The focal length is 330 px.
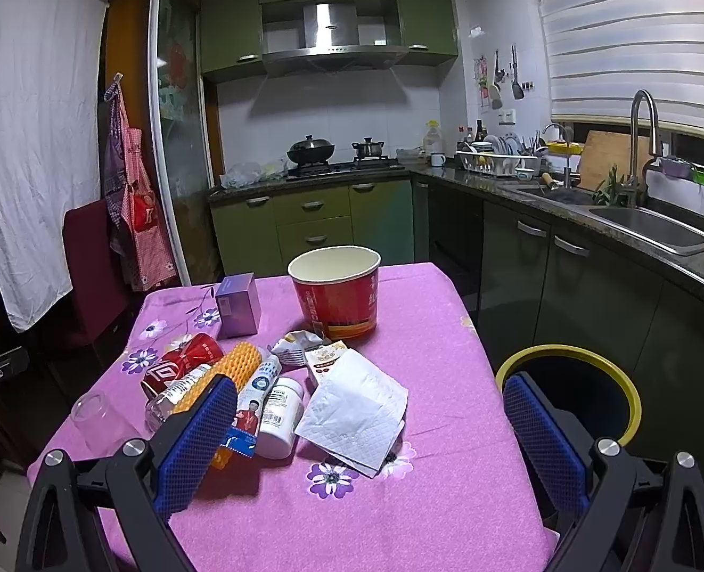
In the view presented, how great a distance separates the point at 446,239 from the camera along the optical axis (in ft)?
5.236

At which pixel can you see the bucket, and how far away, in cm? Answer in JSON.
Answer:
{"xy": [335, 291], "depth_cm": 42.0}

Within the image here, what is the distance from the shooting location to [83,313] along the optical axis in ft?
3.374

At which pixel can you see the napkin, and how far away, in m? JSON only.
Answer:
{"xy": [356, 408], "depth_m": 0.296}

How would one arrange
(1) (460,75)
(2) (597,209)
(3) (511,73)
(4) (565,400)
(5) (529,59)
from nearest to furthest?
(4) (565,400)
(2) (597,209)
(5) (529,59)
(3) (511,73)
(1) (460,75)

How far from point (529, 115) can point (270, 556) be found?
199.8cm

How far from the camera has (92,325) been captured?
1.094m

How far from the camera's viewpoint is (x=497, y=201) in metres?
1.053

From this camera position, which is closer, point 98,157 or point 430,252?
point 98,157

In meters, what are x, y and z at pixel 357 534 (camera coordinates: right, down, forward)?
(0.002, 0.200, 0.208)

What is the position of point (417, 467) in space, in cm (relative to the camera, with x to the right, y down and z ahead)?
(5.8, 16.6, 26.4)

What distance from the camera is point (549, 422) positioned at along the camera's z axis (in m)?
0.076

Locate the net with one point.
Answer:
(236, 368)

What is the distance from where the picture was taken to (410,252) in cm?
216.4

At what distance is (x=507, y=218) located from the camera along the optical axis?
1020 mm

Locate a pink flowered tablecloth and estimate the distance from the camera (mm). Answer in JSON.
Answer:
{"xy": [423, 512], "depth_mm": 220}

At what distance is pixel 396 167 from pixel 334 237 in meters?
0.626

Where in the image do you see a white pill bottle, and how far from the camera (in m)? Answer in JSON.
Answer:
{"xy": [279, 416], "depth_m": 0.286}

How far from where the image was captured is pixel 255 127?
2.157 meters

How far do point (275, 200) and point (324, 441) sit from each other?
5.891ft

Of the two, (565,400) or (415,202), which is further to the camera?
(415,202)

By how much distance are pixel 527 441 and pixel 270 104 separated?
2.538m
